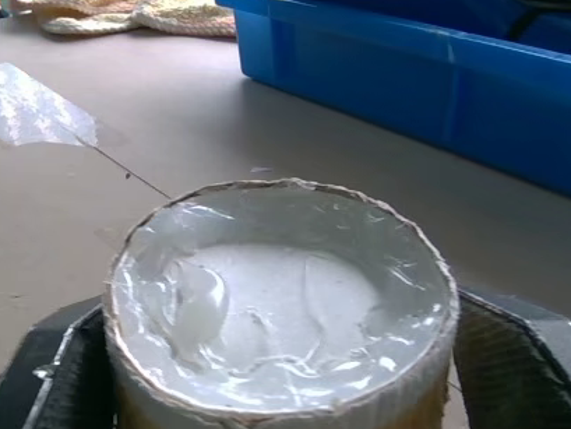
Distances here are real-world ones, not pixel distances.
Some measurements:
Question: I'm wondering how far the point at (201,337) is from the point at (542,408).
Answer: Straight line: 4.4 cm.

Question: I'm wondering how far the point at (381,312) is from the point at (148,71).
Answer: Straight line: 37.0 cm.

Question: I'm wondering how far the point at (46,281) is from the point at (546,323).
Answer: Straight line: 18.0 cm.

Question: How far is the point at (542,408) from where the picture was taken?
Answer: Its depth is about 6.9 cm.

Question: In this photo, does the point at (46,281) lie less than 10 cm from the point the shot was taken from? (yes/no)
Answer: No

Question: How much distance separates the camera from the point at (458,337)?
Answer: The depth is 9.2 cm.

